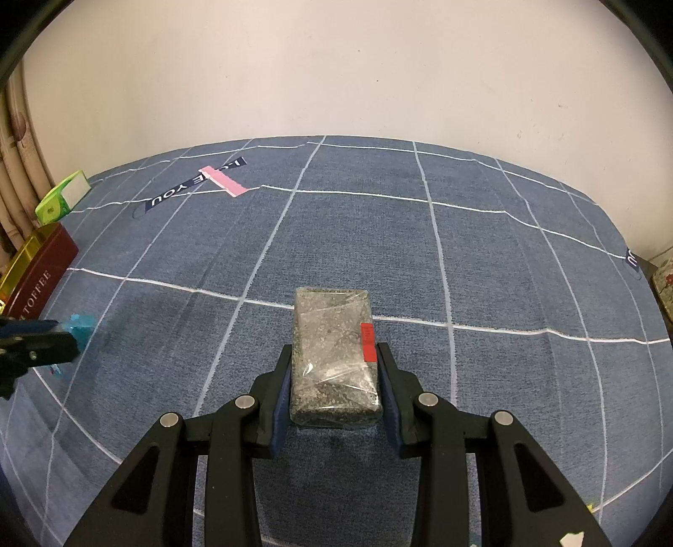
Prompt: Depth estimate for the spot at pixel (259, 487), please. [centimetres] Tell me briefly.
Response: The camera sees the spot at pixel (259, 487) at a depth of 8.6 centimetres.

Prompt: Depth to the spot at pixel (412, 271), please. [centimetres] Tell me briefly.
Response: The spot at pixel (412, 271) is at a depth of 16.2 centimetres.

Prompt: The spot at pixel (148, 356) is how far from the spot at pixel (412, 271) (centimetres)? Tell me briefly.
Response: The distance from the spot at pixel (412, 271) to the spot at pixel (148, 356) is 17.7 centimetres.

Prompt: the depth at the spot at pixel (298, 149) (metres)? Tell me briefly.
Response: Measured from the camera, the spot at pixel (298, 149) is 0.298 metres away.

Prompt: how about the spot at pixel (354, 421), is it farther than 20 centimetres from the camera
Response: no

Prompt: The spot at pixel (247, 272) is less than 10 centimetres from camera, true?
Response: no

